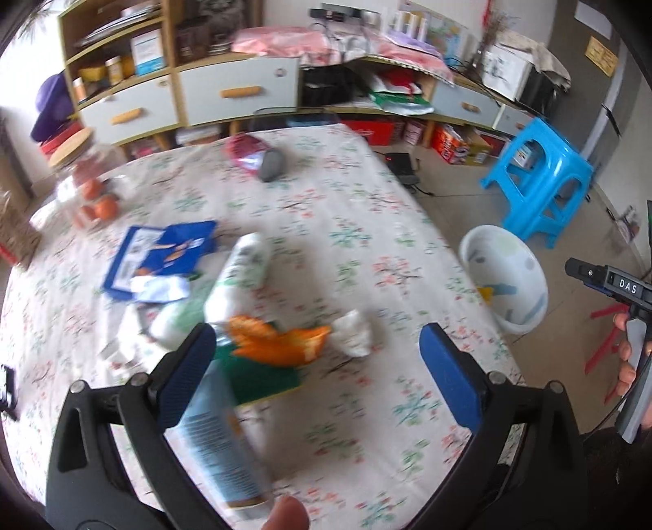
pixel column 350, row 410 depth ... 0.18 m.
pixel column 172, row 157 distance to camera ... 0.35 m.
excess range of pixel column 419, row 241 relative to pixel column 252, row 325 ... 0.12 m.
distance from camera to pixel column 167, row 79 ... 0.51 m.
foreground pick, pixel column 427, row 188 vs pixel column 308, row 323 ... Pixel column 308, row 323.
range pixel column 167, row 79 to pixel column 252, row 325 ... 0.78 m.
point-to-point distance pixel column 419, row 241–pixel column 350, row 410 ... 0.21 m.
